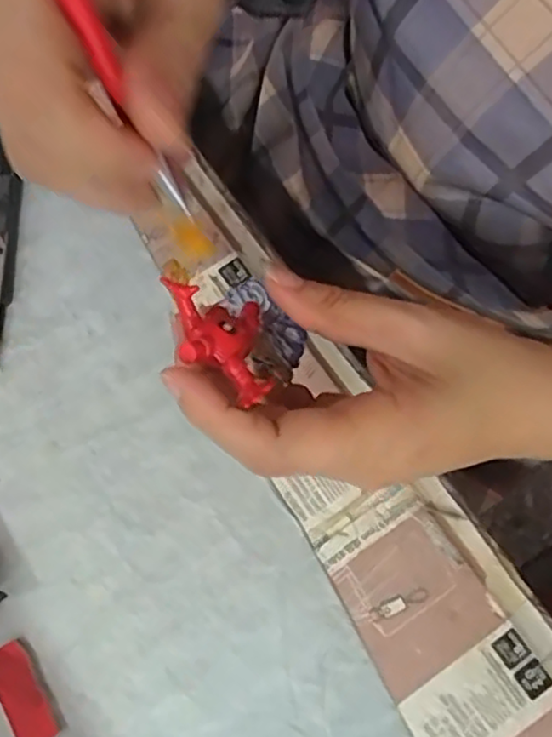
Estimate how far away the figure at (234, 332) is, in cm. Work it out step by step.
Edge pixels: (177, 341), (307, 341)
Real size ≈ 4.4 cm
Size in the image = 307 - 177 = 130 px
Focal length ≈ 660 px
Distance = focal length · real size / size in the image = 660 · 4.4 / 130 = 22.3 cm
